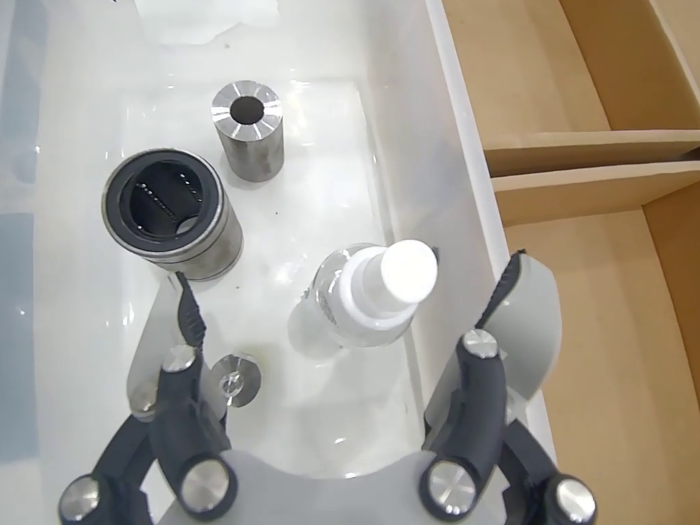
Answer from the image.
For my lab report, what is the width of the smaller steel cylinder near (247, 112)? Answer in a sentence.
I'd put it at 3.4 centimeters.
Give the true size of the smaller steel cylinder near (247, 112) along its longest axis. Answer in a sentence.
That's around 5.9 centimeters.
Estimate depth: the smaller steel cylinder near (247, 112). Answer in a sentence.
It's 17.7 centimeters away.
